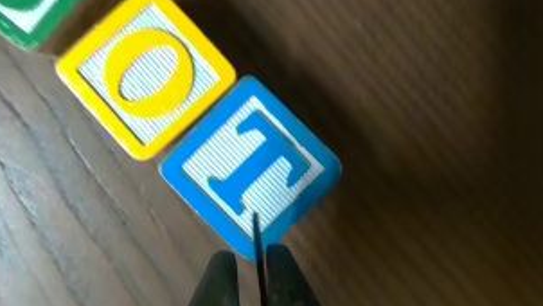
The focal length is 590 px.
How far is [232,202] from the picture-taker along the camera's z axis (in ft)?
0.376

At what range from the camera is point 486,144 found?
0.539 feet

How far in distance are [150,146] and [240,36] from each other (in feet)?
0.150

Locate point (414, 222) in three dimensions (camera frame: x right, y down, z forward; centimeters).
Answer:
(3.8, 1.8, 16.4)

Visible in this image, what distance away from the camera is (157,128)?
126 millimetres

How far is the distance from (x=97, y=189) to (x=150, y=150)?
0.122ft

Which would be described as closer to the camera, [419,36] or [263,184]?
[263,184]

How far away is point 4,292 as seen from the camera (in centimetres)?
15.6

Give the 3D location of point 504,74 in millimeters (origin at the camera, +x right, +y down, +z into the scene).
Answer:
(64, -22, 163)

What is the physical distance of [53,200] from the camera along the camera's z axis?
0.508ft

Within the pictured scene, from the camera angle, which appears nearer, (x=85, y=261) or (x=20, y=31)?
(x=20, y=31)

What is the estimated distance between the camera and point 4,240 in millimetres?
155

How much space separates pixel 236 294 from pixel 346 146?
0.287 ft

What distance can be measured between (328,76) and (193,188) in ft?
0.198

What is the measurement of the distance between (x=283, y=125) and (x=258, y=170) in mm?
10

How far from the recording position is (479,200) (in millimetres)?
166

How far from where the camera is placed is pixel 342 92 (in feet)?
0.523

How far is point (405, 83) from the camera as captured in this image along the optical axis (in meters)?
0.161

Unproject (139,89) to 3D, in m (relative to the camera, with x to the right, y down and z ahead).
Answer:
(-0.029, -0.014, 0.125)

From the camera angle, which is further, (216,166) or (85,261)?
(85,261)

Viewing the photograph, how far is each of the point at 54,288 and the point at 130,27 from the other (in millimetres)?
76
